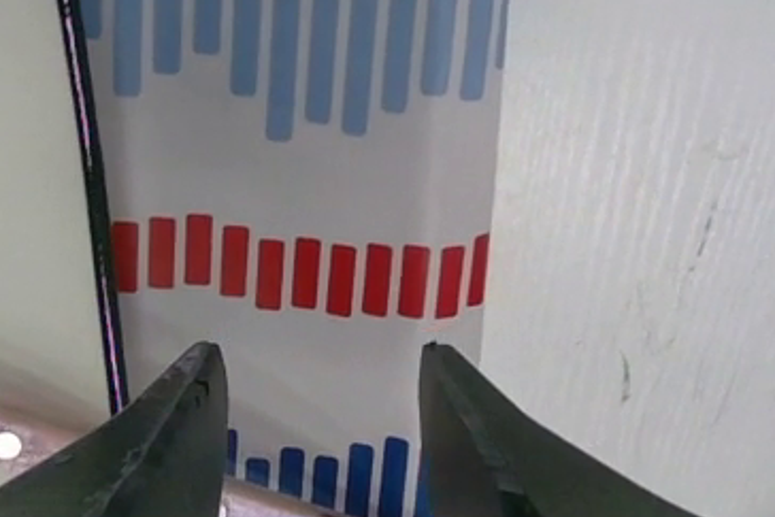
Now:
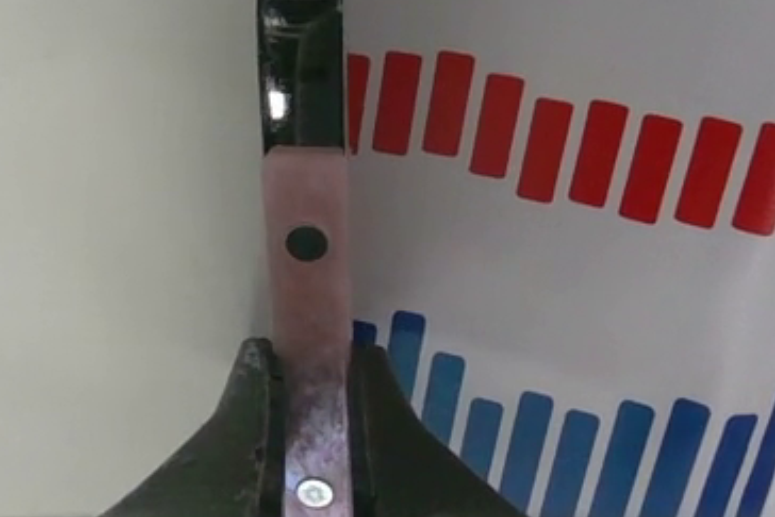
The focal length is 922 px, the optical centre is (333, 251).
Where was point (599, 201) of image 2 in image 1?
[312, 305]
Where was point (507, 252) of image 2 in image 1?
[255, 347]
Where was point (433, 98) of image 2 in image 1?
[187, 247]
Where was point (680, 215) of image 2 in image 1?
[365, 310]
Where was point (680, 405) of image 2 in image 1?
[389, 441]
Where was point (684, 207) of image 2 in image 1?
[366, 304]
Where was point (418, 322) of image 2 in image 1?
hidden
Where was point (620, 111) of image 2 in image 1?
[315, 244]
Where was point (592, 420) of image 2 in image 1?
[335, 460]
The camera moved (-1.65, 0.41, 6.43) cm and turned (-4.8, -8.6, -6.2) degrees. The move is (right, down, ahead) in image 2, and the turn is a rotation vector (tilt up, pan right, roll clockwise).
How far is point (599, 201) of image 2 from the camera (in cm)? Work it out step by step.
Same point in image 1: (312, 305)
Lens distortion: small
With the camera's turn undone = (312, 305) rotated by (4.8, 8.6, 6.2) degrees = (449, 233)
Shift in x = 449 - 599 = -150 px
Pixels from centre = 449 - 333 = 116 px
Depth = (focal length × move right - pixels from centre × move ahead) / shift = (922 × (-1.65) - 116 × 6.43) / (-150) = (-1521.3 - 745.88) / (-150) = -2267.18 / (-150) = 15.1 cm
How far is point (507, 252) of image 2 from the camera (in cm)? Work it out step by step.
Same point in image 1: (255, 347)
Lens distortion: small
With the camera's turn undone = (255, 347) rotated by (4.8, 8.6, 6.2) degrees = (388, 268)
Shift in x = 388 - 507 = -119 px
Pixels from centre = 388 - 333 = 55 px
Depth = (focal length × move right - pixels from centre × move ahead) / shift = (922 × (-1.65) - 55 × 6.43) / (-119) = (-1521.3 - 353.65) / (-119) = -1874.95 / (-119) = 15.8 cm
